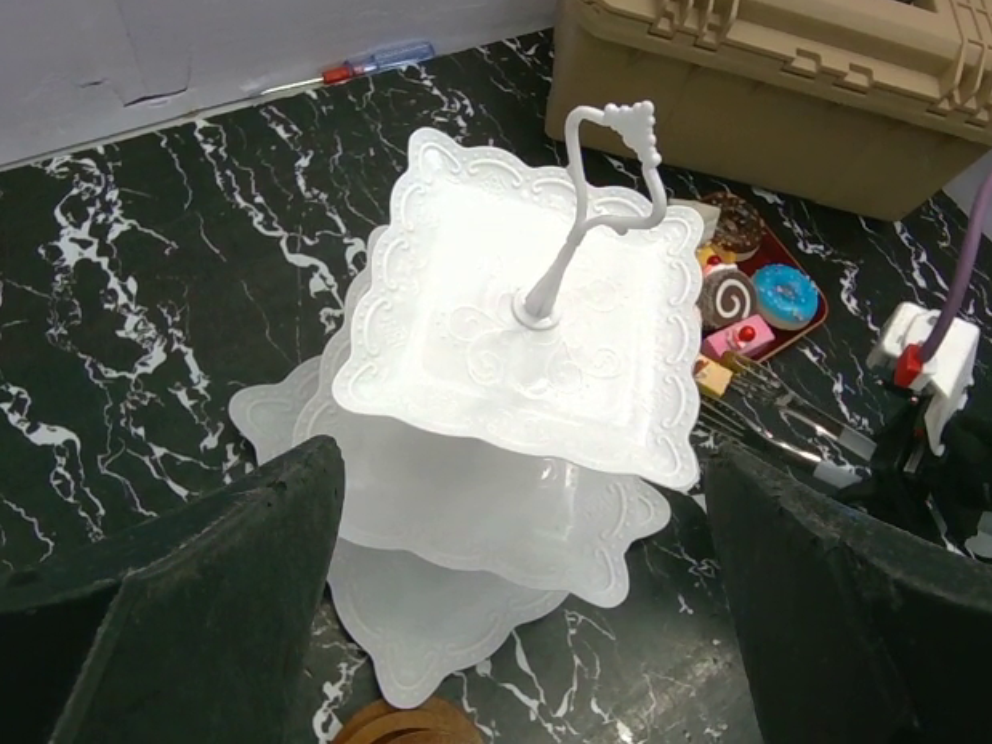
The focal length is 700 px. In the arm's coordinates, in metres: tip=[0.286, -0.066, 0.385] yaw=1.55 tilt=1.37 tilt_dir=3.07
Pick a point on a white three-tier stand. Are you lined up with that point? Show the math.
White three-tier stand: pixel (500, 395)
Spot straight below the gripper: (390, 635)
Gap right in the image ≈ 0.019 m
Gap up in the image ≈ 0.065 m
Image right, in the arm's axes = (cos(yaw), sin(yaw)) = (cos(1.55), sin(1.55)) = (0.021, 1.000)
Image up, in the arm's axes = (-sin(yaw), cos(yaw)) = (-1.000, 0.021)
Move = gap right * image right + gap up * image up = 0.019 * (0.021, 1.000) + 0.065 * (-1.000, 0.021) = (-0.065, 0.020) m
New position = tip + move = (0.286, -0.066) + (-0.065, 0.020) = (0.221, -0.046) m
Length of the move = sqrt((-0.065)^2 + 0.020^2) = 0.068 m
Lined up (within 0.02 m)? 0.068 >= 0.02, so no
